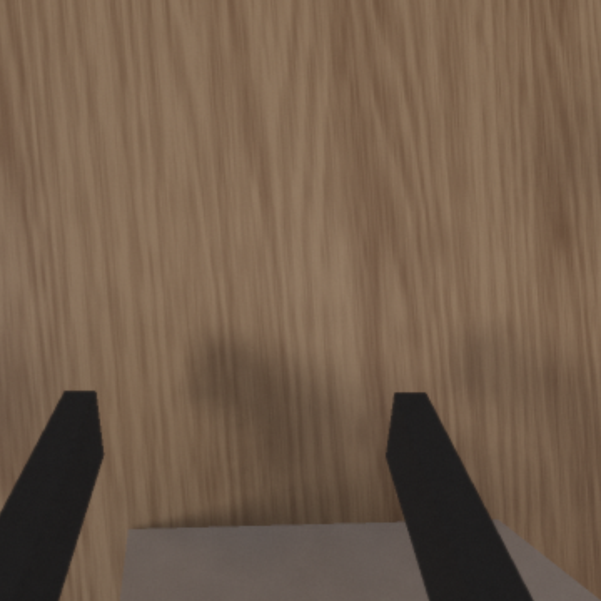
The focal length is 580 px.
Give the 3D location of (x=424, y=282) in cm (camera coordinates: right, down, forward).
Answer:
(3.5, -0.5, 16.9)

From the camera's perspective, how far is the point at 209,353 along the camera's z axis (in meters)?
0.16

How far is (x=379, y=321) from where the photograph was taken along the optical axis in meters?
0.17

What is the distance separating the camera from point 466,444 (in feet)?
0.58

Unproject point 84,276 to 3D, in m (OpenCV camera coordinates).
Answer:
(-0.056, -0.006, 0.147)

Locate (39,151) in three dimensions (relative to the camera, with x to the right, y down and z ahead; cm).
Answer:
(-6.7, -3.8, 14.1)

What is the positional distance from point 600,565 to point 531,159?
0.12 meters

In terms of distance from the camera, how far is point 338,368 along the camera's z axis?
0.17 metres

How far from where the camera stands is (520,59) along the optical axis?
6.71 inches

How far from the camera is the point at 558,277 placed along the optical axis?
0.586ft

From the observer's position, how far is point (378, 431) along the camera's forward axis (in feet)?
0.56

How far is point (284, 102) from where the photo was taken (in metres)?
0.15

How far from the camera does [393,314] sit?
0.17 metres
